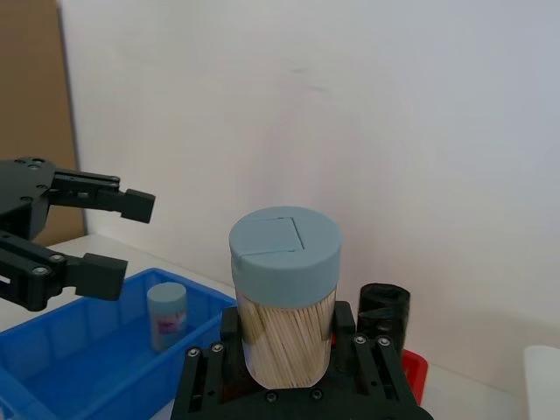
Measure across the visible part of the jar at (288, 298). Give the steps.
Real size ≈ 4.0 cm
Edge pixels: (237, 298), (334, 298)
Size in pixels = 334 - 237 = 97 px
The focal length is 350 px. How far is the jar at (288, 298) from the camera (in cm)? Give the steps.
Distance = focal length × real size / size in pixels = 350 × 4.0 / 97 = 14.4 cm
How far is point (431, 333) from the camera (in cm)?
46.4
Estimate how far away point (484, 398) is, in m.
0.420
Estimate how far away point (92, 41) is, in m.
0.664
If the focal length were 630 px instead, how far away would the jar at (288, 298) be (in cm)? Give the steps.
Distance = focal length × real size / size in pixels = 630 × 4.0 / 97 = 26.0 cm
